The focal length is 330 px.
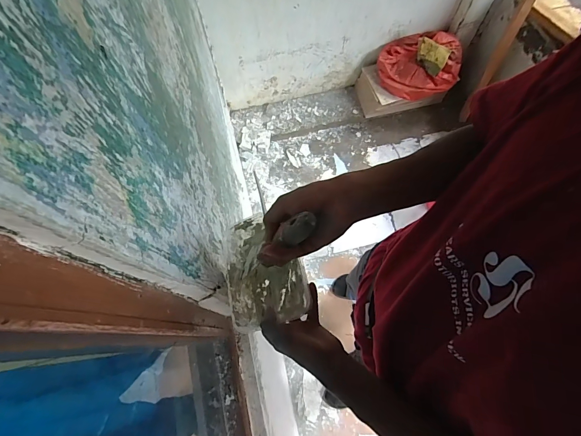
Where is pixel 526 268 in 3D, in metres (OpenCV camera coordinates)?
(0.163, 0.035, 0.231)

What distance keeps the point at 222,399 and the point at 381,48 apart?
5.263 feet

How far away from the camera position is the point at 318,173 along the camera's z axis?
164.9 centimetres

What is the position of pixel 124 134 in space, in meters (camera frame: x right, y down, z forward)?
(-0.128, -0.065, 0.258)

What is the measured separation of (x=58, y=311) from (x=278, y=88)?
163.7cm

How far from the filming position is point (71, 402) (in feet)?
1.160

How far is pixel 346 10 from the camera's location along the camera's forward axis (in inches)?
53.04

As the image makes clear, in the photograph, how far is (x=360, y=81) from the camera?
1709mm

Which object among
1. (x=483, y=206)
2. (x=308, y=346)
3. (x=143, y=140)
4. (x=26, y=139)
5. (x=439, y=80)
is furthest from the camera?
(x=439, y=80)

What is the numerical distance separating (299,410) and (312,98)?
1.453 meters

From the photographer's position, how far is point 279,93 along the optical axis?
168.5 centimetres

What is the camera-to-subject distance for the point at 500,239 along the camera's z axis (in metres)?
0.251

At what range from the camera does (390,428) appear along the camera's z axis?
1.266 ft

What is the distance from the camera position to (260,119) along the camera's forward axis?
170.4 centimetres

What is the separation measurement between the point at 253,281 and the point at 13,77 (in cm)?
42.1

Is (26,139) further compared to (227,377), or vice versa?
(227,377)

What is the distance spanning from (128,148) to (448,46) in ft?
5.263

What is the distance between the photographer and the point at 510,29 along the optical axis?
1282 mm

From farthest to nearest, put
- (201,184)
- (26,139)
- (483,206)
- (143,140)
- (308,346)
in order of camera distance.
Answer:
1. (201,184)
2. (308,346)
3. (143,140)
4. (483,206)
5. (26,139)

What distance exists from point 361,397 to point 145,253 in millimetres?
316

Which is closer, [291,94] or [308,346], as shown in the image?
[308,346]

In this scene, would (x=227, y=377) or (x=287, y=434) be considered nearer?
(x=227, y=377)

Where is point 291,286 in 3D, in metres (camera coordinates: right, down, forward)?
(0.001, 0.104, 0.506)
